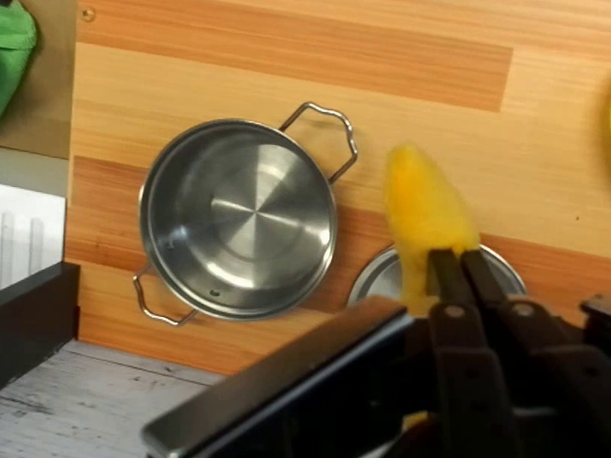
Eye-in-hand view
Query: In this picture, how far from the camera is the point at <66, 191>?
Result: 33.4 cm
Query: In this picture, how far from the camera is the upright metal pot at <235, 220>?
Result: 30.6 cm
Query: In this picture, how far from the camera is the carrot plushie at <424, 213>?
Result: 17.6 cm
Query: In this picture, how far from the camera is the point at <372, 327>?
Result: 11.4 cm
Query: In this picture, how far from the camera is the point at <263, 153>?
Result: 29.0 cm
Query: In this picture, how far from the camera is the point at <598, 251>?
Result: 26.4 cm
